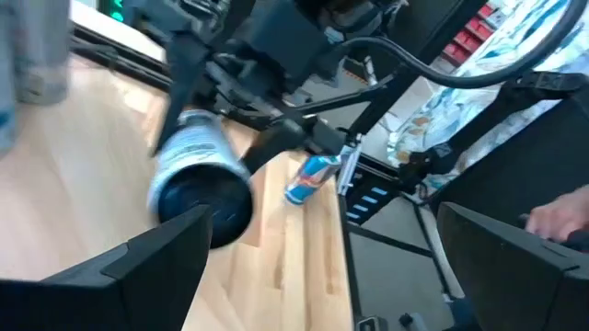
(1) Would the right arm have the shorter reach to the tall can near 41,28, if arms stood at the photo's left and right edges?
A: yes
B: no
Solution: B: no
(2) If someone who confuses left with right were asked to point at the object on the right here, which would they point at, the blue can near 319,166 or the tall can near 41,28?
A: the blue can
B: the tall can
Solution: B: the tall can
